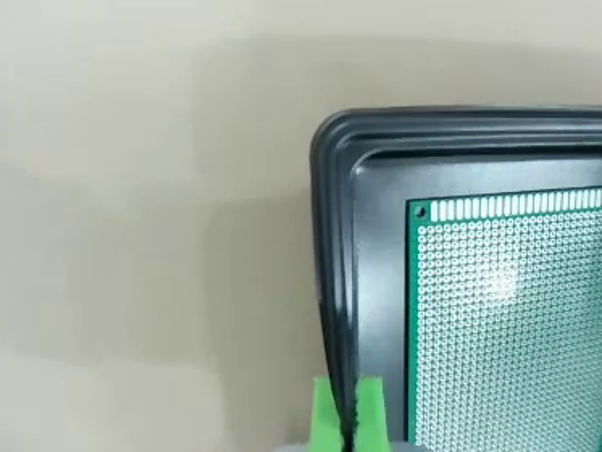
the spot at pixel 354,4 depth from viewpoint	153 mm
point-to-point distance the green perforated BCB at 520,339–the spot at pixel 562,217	39 mm
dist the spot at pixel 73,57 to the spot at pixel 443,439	157 mm
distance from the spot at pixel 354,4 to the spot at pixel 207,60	43 mm
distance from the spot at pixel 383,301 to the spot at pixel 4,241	114 mm
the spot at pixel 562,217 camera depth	153 mm
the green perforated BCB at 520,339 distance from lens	162 mm
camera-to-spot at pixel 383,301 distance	153 mm
